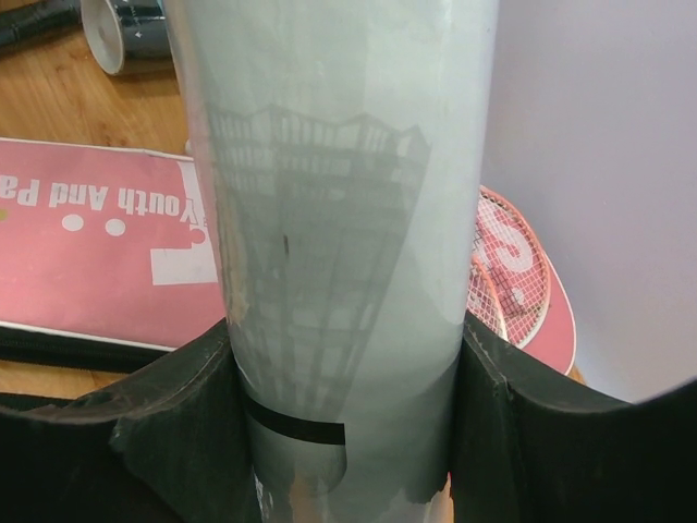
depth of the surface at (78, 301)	28.0 centimetres
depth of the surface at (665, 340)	54.0 centimetres
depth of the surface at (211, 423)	9.1 centimetres
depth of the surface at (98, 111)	37.6 centimetres
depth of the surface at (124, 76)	40.5 centimetres
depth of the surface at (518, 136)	60.6 centimetres
